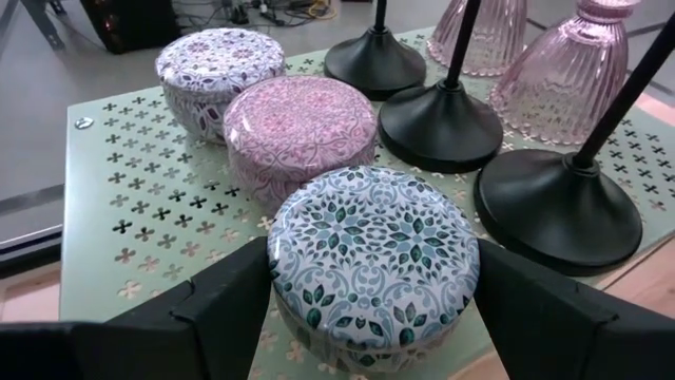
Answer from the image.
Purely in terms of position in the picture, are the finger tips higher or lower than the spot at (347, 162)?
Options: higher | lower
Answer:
lower
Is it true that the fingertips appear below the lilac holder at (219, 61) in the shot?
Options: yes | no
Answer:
yes
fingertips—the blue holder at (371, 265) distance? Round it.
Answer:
2 centimeters
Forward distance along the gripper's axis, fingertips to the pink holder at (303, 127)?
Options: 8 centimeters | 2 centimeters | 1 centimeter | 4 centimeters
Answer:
4 centimeters
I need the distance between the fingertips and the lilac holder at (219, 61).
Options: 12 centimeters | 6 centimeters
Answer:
12 centimeters
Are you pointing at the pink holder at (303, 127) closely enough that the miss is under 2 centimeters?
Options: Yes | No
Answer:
No
